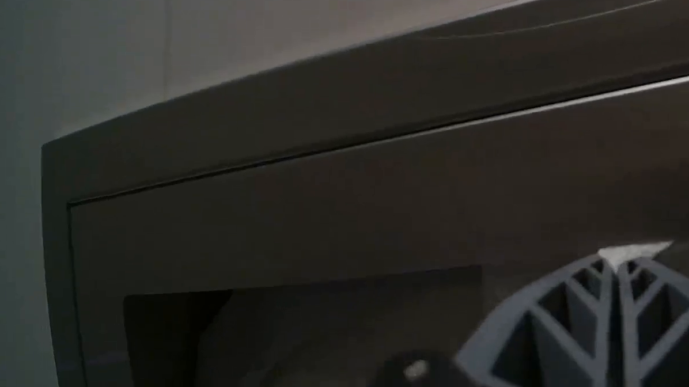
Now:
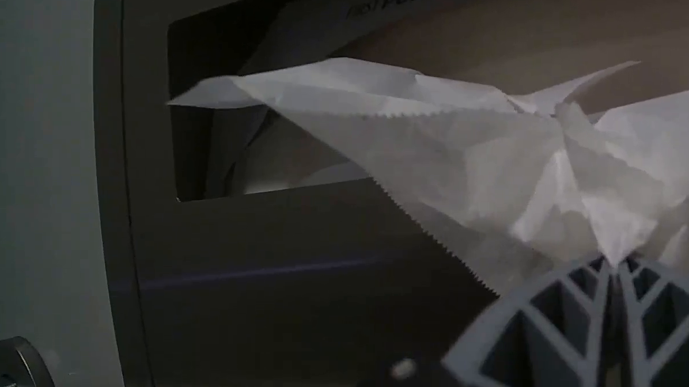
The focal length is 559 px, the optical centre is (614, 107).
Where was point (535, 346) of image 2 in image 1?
on the gripper
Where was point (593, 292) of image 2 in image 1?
on the gripper
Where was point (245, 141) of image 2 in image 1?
out of view
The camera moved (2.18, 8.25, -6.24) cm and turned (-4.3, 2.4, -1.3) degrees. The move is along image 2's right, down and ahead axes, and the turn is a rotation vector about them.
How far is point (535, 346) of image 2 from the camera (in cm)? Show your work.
Same point in image 1: it moves with the camera, so can't triangulate
Estimated depth ≈ 9.1 cm
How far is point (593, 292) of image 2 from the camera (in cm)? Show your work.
Same point in image 1: it moves with the camera, so can't triangulate
Estimated depth ≈ 11.2 cm
